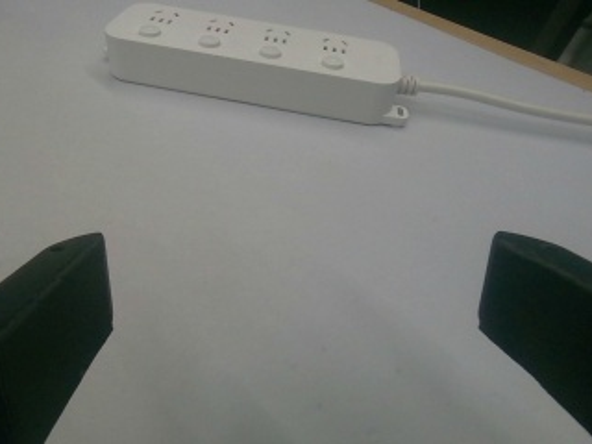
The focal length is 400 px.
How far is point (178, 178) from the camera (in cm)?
22.4
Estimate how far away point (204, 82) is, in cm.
27.5
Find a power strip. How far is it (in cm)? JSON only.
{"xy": [256, 60], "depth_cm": 26.0}
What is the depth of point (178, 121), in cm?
26.1
